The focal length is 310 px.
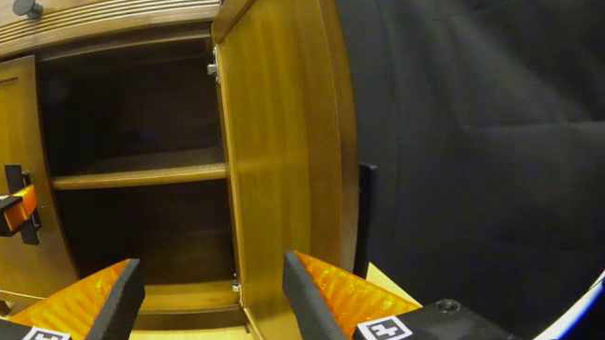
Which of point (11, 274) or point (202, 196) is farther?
point (202, 196)

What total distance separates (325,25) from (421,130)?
0.936 meters

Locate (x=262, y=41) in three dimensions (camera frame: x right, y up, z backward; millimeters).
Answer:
(-24, 102, -193)

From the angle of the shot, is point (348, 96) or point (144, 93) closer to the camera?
point (348, 96)

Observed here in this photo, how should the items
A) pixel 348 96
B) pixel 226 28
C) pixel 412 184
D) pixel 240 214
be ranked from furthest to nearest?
pixel 412 184, pixel 240 214, pixel 226 28, pixel 348 96

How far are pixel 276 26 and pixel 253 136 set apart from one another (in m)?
0.126

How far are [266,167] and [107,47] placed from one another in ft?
1.027

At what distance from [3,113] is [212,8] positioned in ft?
1.198

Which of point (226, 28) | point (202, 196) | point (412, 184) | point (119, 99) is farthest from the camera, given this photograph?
point (412, 184)

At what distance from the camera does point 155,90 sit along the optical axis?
668 mm

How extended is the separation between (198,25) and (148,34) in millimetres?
72

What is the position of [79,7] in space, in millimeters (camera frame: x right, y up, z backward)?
(-293, 259, -271)

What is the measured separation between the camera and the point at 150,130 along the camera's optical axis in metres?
0.692

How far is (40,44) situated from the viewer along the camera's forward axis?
10.22 inches

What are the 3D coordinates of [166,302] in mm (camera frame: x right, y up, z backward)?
(-241, -311, -504)

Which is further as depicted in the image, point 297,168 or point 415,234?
point 415,234

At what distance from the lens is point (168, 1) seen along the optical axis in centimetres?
31.4

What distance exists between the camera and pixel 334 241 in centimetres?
14.5

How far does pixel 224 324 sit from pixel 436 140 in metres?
0.835

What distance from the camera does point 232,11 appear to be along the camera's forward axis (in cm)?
23.3

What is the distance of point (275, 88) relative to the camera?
19.0cm

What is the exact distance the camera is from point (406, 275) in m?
1.073

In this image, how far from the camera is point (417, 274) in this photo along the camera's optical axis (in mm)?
1033
